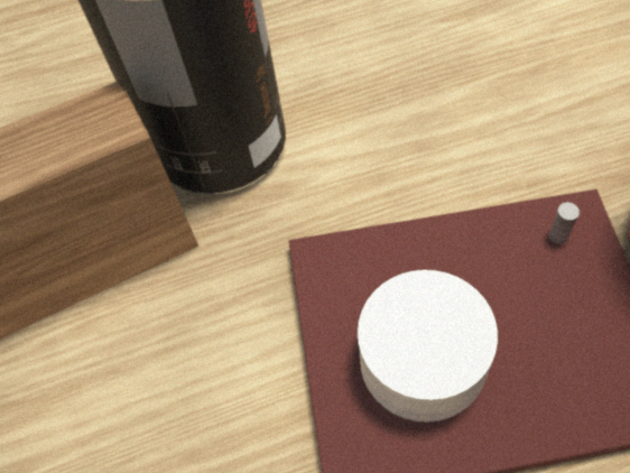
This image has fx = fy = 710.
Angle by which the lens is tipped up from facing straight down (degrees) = 31
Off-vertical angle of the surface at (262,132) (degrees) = 0
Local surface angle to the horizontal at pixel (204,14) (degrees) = 90
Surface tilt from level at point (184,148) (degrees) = 90
